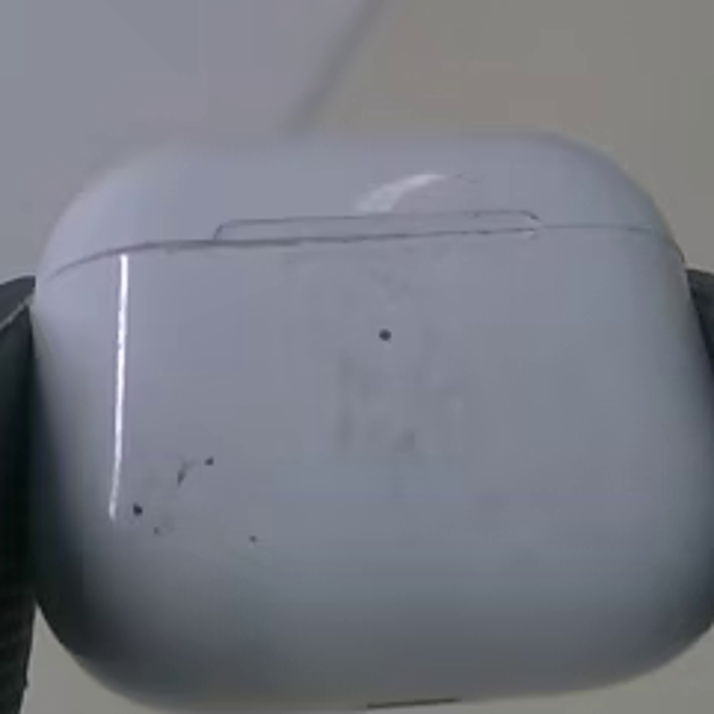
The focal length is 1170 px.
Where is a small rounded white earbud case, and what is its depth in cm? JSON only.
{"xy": [380, 431], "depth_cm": 8.0}
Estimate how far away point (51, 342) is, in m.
0.09
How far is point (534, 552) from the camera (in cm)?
7.7
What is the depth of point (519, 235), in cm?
8.9
